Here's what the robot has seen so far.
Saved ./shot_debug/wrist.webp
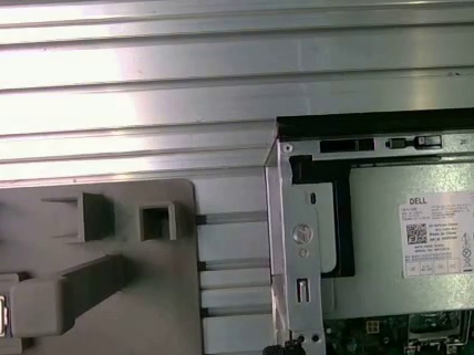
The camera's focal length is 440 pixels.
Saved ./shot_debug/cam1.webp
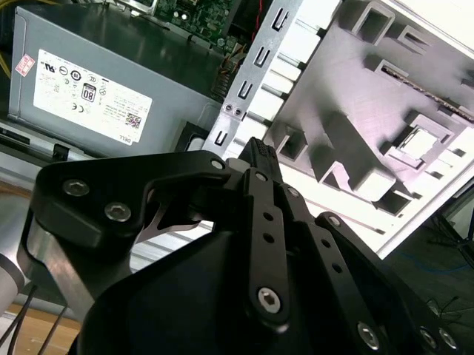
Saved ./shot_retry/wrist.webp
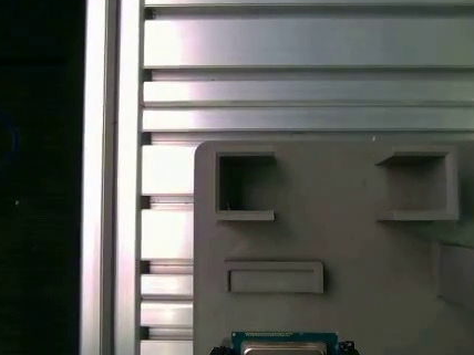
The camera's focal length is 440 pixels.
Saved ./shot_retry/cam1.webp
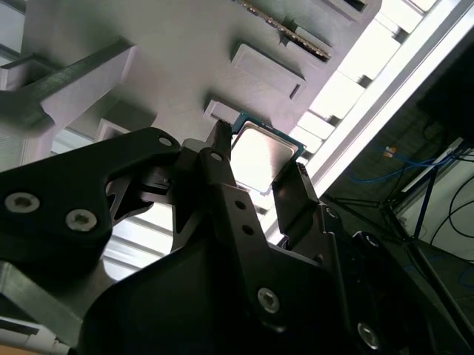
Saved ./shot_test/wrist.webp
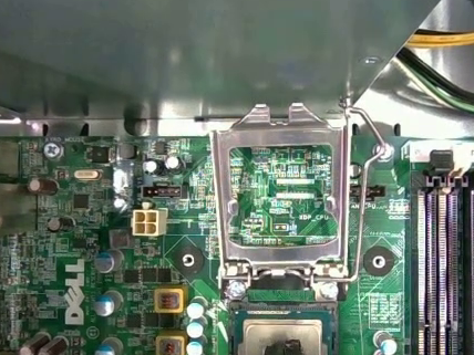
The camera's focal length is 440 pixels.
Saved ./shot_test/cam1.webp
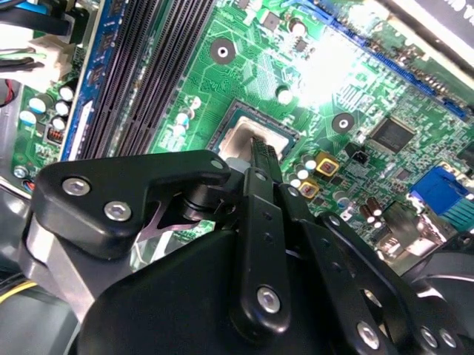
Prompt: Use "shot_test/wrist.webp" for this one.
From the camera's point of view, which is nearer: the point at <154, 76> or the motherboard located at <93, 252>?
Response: Pretty sure it's the point at <154, 76>.

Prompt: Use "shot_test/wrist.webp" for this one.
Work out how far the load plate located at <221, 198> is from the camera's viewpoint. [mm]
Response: Looks like 156 millimeters.

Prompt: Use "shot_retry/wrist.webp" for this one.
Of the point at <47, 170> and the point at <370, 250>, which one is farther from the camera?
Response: The point at <47, 170> is the more distant one.

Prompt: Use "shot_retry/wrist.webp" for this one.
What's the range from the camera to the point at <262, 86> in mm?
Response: 274 millimeters, roughly.

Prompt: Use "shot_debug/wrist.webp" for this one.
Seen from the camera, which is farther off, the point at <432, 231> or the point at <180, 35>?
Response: The farther one is the point at <180, 35>.

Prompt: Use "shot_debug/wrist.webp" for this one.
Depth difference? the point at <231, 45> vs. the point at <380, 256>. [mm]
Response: It's 174 millimeters deeper.

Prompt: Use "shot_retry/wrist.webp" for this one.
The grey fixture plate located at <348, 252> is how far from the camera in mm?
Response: 254 millimeters, roughly.

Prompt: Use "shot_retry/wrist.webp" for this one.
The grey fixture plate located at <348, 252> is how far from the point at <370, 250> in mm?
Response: 13 millimeters or so.

